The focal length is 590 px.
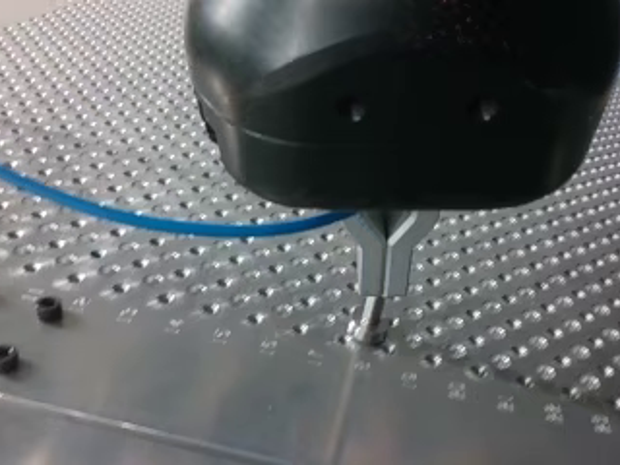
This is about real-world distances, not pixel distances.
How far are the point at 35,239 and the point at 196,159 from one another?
0.122 metres

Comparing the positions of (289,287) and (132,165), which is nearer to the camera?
(289,287)

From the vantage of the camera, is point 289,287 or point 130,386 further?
point 289,287

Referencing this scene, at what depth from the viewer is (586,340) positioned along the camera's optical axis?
28.4 cm

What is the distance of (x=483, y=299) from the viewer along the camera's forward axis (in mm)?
301

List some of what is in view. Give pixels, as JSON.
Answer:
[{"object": "blue cable", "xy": [115, 214]}]

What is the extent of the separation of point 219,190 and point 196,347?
0.433ft

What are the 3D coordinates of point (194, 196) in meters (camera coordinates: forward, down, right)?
(0.340, -0.020, -0.066)

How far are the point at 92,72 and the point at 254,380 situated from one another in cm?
34.1

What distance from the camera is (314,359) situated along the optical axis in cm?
24.4

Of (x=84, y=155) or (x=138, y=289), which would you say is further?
(x=84, y=155)

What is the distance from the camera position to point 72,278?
0.265 meters

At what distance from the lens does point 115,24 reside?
0.596 metres

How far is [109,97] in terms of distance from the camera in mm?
440

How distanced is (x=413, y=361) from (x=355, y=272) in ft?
0.212

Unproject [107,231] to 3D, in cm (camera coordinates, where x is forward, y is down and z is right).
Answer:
(29.7, 0.0, -10.0)

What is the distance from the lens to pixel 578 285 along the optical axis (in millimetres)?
324

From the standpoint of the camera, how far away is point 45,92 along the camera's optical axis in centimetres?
42.9
